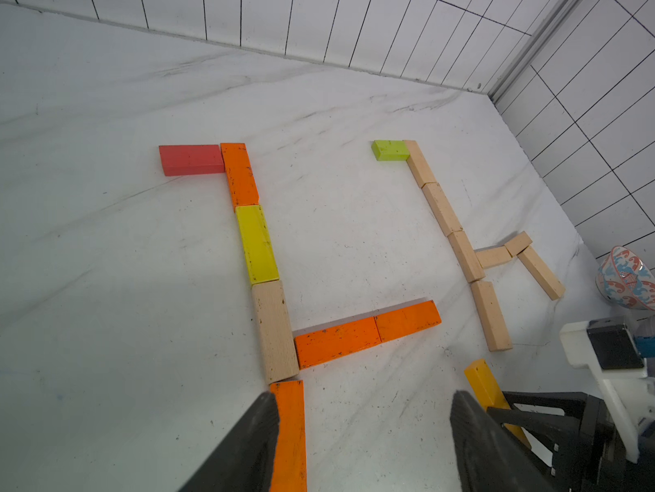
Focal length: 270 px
Q: Please report the distance between the lens and point (104, 107). [millimeters] Number only.
A: 343
Q: Is point (590, 72) at a shallower depth than point (485, 228)?
A: no
Q: Depth-wise, point (318, 78) or point (362, 284): which comes first?
A: point (362, 284)
Q: Which lies at a shorter distance from the camera: point (107, 320) or point (378, 351)?
A: point (107, 320)
